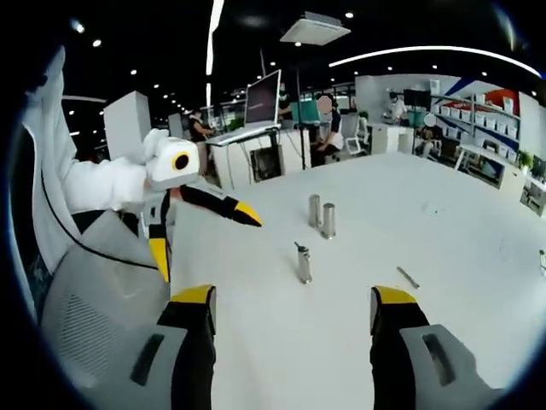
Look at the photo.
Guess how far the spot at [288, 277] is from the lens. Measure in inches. 10.2in
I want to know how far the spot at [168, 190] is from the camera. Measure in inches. 8.6in
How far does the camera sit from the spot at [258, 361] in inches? 5.8in
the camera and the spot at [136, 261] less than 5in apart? No
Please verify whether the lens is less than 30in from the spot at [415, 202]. Yes
